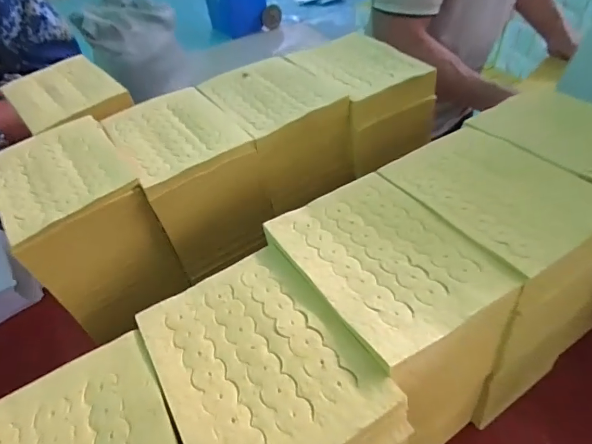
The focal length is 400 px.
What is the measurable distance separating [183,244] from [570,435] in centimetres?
44.5

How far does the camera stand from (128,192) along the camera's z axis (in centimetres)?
37.4

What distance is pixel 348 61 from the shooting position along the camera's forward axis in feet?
1.713

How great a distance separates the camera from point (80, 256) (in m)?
0.381

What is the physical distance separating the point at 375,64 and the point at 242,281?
0.339 metres

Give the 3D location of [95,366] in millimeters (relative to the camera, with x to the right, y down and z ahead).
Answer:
(-135, 98, 270)

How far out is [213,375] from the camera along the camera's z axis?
253mm

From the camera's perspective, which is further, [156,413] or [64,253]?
[64,253]

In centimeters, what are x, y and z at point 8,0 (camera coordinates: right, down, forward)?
(-44.4, -34.1, 65.0)

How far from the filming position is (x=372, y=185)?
1.187 ft

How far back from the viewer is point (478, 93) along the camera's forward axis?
2.536 ft

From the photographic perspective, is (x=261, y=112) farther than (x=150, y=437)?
Yes

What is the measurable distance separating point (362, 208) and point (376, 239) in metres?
0.036

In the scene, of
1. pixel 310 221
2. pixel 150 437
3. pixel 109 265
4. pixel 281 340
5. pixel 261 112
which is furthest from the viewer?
pixel 261 112

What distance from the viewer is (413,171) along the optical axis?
369 millimetres

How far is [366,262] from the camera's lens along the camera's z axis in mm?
301

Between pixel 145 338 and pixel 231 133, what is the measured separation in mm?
227

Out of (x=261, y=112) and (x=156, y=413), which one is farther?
(x=261, y=112)

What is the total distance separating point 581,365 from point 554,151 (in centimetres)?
25.5

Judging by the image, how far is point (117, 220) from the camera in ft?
1.258

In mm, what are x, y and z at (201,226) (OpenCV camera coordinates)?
(-99, 5, 425)

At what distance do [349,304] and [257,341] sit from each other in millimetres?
67

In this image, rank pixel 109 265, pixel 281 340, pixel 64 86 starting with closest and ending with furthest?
pixel 281 340 < pixel 109 265 < pixel 64 86
